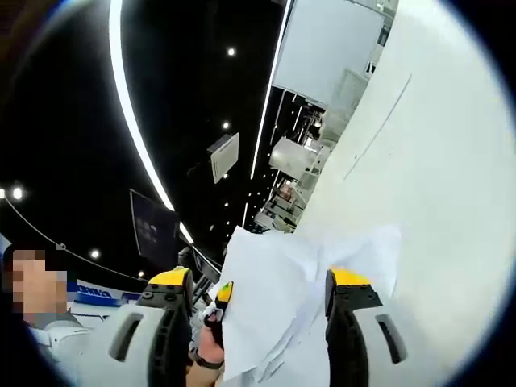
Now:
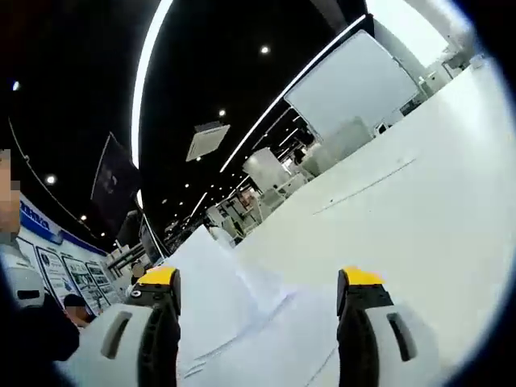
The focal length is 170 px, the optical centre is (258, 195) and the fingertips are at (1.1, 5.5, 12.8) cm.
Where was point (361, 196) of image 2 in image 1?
[377, 142]
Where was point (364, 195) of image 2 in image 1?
[379, 140]
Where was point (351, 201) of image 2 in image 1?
[370, 152]
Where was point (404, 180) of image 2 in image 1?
[406, 109]
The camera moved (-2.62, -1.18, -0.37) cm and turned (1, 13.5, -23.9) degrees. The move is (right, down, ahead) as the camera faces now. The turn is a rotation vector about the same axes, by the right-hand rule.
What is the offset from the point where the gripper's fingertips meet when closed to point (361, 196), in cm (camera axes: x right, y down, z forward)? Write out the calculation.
Same point in image 1: (377, 142)
Lens distortion: too large to triangulate
Estimated depth ≈ 28.3 cm
Right of the camera ≈ 19.7 cm
Down from the camera ≈ 0.1 cm
Offset = (right, down, depth) - fingertips = (19.7, 0.1, 28.3) - (1.1, 5.5, 12.8) = (18.6, -5.4, 15.5) cm
Between the fingers? no
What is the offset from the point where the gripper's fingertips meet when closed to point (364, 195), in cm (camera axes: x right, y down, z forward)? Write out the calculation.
Same point in image 1: (379, 140)
Lens distortion: too large to triangulate
Estimated depth ≈ 27.7 cm
Right of the camera ≈ 19.9 cm
Down from the camera ≈ 0.0 cm
Offset = (right, down, depth) - fingertips = (19.9, 0.0, 27.7) - (1.1, 5.5, 12.8) = (18.8, -5.5, 14.9) cm
Between the fingers? no
